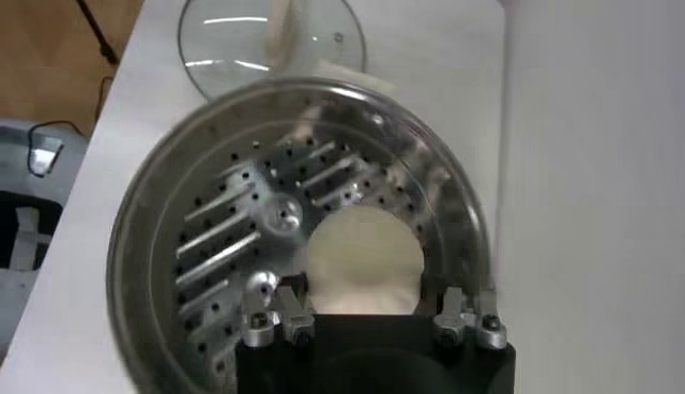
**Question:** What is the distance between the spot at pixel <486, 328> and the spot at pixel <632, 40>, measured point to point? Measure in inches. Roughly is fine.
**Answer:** roughly 17 in

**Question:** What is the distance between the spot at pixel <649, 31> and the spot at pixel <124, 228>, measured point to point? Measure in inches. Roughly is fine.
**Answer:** roughly 22 in

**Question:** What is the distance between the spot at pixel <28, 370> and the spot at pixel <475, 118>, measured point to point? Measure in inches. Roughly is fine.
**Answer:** roughly 27 in

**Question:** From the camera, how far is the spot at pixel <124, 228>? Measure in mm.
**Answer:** It's roughly 250 mm from the lens.

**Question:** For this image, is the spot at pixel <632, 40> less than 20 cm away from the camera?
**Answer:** No.

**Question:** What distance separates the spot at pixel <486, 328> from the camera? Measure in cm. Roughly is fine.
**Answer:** The depth is 15 cm.

